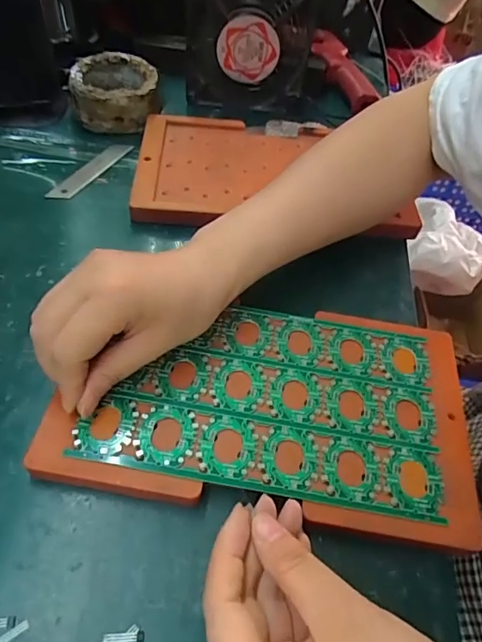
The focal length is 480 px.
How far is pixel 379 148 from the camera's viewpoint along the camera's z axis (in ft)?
1.075

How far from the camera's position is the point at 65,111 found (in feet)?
1.497

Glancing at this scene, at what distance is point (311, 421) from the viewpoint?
276 millimetres

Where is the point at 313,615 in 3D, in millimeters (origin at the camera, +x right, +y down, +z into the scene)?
(27, 111, 180)

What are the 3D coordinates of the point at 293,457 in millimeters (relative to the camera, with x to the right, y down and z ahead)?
(29, 75, 262)

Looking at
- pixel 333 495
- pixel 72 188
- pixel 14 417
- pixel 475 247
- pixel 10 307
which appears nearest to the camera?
pixel 333 495

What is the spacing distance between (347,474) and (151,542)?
0.355 ft

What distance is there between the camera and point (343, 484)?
0.255m

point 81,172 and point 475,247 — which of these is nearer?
point 81,172

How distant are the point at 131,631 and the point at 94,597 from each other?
0.077 ft

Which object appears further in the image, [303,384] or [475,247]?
[475,247]

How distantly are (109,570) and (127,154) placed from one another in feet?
1.127

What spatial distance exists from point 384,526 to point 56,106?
45.3 cm

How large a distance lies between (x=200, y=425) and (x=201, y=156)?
0.863ft

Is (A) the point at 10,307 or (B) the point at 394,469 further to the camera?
(A) the point at 10,307

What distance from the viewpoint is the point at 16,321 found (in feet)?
1.035

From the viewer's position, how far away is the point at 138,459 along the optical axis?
252 millimetres

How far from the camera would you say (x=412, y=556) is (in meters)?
0.252

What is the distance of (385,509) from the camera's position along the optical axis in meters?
0.249

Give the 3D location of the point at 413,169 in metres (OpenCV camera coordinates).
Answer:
(0.123, -0.108, 0.342)

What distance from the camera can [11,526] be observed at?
9.47 inches

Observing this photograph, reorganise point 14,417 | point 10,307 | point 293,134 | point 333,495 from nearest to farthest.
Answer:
point 333,495
point 14,417
point 10,307
point 293,134

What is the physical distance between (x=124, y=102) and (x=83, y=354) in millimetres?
292
